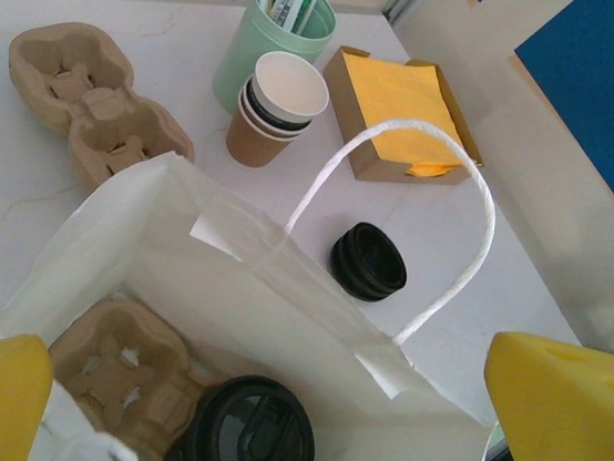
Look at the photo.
> How far forward until the jaws are level with the paper bag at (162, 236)?
6.7 inches from the fingertips.
> Measure how far the pale green cylindrical holder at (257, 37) is from the gripper's fingertips.
Close to 17.6 inches.
> The paper bag is to the right of the end effector, true? Reply YES or NO.
NO
